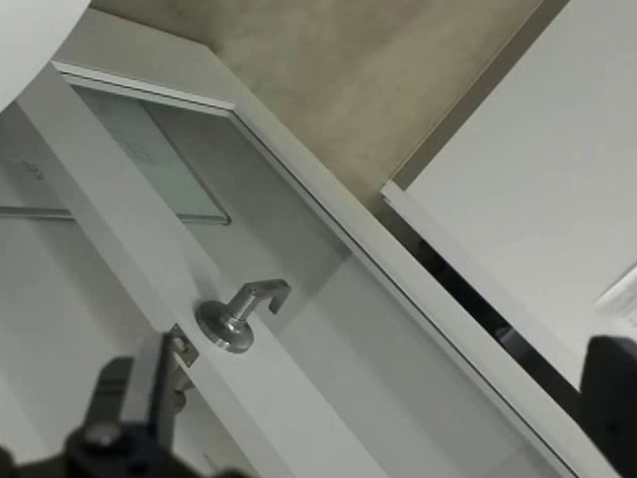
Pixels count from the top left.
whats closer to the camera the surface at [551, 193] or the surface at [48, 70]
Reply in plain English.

Comparing the surface at [551, 193] and the surface at [48, 70], the smaller distance from the camera belongs to the surface at [48, 70].

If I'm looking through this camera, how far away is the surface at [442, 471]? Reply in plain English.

From the viewpoint of this photo, the surface at [442, 471] is 1.58 metres away.

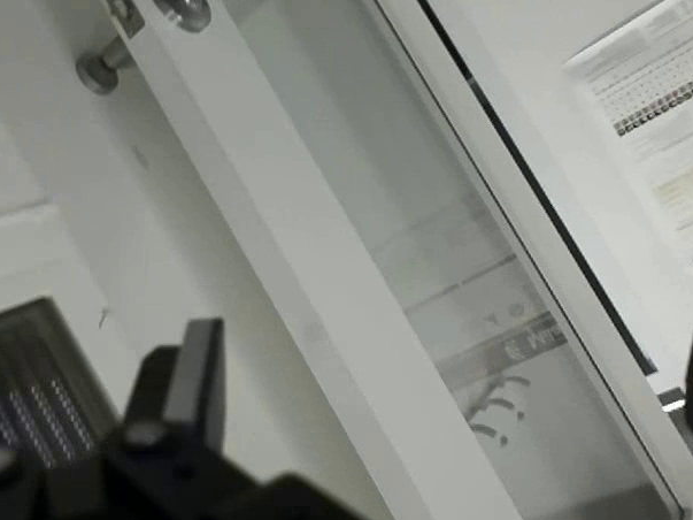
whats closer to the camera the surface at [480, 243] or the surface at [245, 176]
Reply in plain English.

Comparing the surface at [480, 243] and the surface at [245, 176], the smaller distance from the camera belongs to the surface at [245, 176].

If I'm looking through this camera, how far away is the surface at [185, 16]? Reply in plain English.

From the viewpoint of this photo, the surface at [185, 16] is 0.96 metres away.

